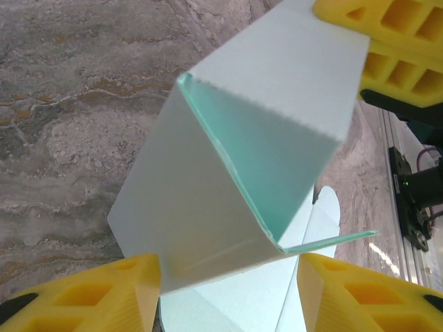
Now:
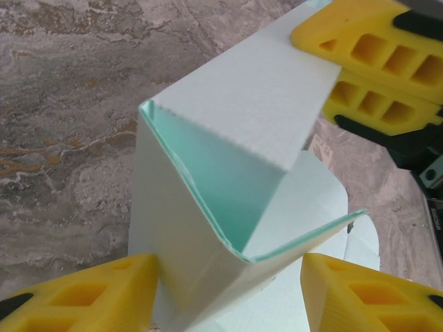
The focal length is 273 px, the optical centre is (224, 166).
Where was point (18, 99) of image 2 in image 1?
out of view
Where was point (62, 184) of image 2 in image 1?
[34, 138]
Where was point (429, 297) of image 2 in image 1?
on the gripper
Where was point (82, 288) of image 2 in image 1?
on the gripper
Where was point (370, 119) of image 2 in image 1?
moved
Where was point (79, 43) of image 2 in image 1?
out of view
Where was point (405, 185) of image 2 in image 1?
[371, 152]
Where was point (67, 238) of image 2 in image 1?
[42, 189]
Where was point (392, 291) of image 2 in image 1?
on the gripper
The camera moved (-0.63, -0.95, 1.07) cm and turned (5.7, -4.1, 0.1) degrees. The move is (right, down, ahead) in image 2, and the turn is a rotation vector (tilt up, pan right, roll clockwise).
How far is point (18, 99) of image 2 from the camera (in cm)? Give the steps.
Match in image 1: out of view, so can't triangulate
Depth: about 14.5 cm
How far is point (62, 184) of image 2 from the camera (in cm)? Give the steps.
Match in image 1: (34, 138)
Lens distortion: small
Without the rotation = (34, 138) rotated by (-5.7, 4.1, -0.1) degrees = (62, 166)
Shift in y = 166 - 184 = -18 px
Pixels from centre = 166 - 166 = 0 px
Depth = (focal length * move down - pixels from centre * move ahead) / shift = (273 * (-0.95) - 0 * 1.07) / (-18) = (-259.35 - 0) / (-18) = -259.35 / (-18) = 14.4 cm
